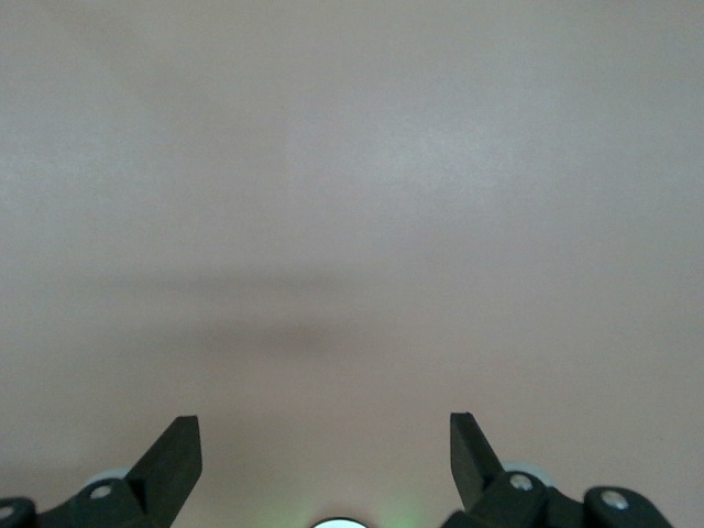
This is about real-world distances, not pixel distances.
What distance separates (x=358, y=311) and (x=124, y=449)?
452 mm

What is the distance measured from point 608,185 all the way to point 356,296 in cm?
40.6

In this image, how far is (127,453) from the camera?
2.287 feet

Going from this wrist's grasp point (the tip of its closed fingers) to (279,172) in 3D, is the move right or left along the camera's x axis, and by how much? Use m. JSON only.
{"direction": "left", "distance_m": 0.100}

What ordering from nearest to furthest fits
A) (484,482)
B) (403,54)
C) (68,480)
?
(484,482) < (403,54) < (68,480)

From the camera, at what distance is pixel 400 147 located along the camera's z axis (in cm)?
62.1

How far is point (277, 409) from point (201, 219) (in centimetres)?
32.2

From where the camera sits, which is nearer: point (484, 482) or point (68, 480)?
point (484, 482)

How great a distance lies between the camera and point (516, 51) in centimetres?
59.9

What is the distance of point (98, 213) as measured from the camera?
2.121 ft

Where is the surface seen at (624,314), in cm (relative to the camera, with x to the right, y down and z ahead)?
(41.1, 7.4, 64.4)

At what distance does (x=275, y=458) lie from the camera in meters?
0.691

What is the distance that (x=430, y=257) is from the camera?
2.103 feet

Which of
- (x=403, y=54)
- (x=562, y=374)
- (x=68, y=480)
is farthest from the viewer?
(x=68, y=480)

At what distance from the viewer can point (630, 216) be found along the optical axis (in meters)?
0.624

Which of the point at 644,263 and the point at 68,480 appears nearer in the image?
the point at 644,263

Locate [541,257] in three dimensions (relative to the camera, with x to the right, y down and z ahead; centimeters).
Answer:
(28.0, -1.2, 63.6)

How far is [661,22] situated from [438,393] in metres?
0.620

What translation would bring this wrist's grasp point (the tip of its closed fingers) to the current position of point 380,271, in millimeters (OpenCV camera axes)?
(49, -52, 482)

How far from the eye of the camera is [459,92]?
1.996 ft

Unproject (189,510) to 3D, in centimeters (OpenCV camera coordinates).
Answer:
(-27.7, 41.2, 70.8)

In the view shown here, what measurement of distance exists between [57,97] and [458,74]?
0.589m

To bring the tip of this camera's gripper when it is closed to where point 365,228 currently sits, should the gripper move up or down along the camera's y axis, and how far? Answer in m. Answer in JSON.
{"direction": "up", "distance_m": 0.116}

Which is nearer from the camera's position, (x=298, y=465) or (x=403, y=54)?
(x=403, y=54)

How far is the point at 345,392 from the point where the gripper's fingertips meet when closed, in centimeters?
52.8

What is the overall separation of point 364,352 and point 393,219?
0.690 ft

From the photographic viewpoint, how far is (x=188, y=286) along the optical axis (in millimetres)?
658
